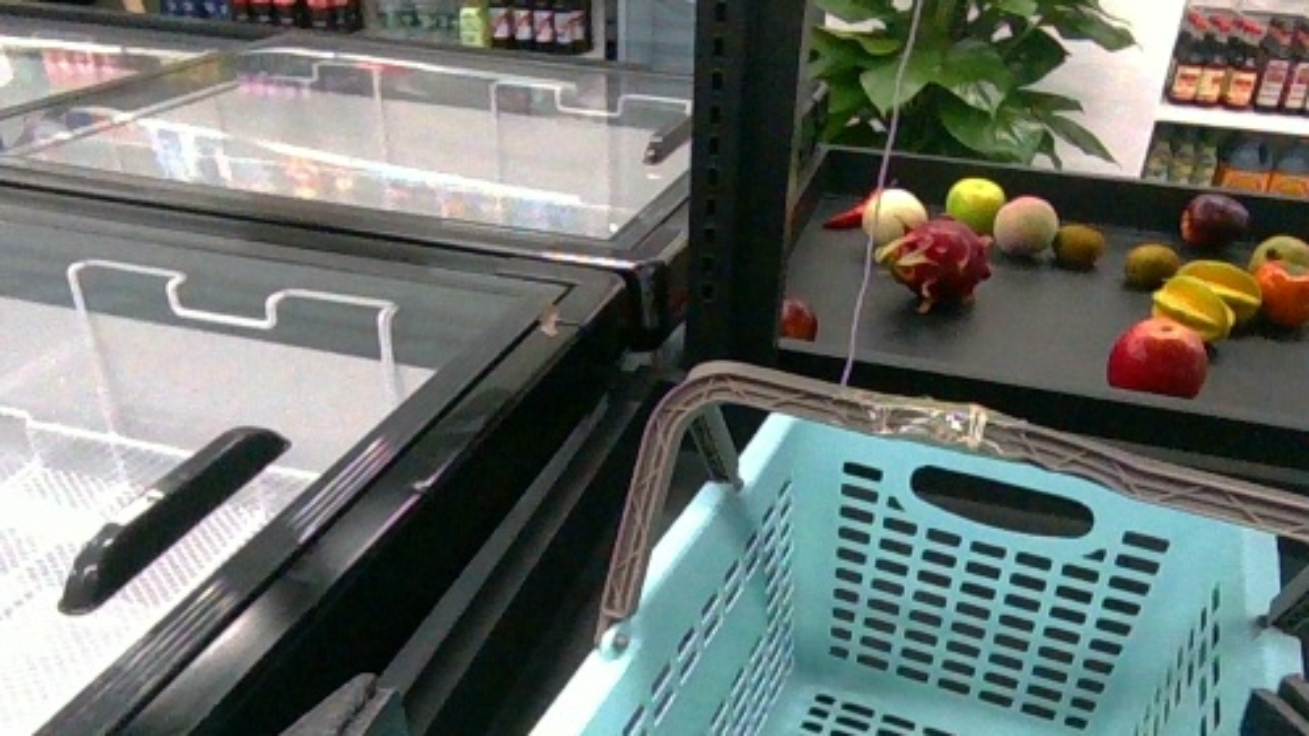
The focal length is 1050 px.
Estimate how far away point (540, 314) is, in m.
0.852
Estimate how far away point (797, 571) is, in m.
0.698
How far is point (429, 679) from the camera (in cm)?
61.6
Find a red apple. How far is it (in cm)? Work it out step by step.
Position in the image: (1163, 356)
Edges: (1112, 349), (1208, 363)
Size in pixels = sqrt((1208 - 1112)^2 + (363 - 349)^2) = 97 px
Physical size ≈ 9.6 cm
Depth = focal length * physical size / size in pixels = 1050 * 9.6 / 97 = 103.9 cm
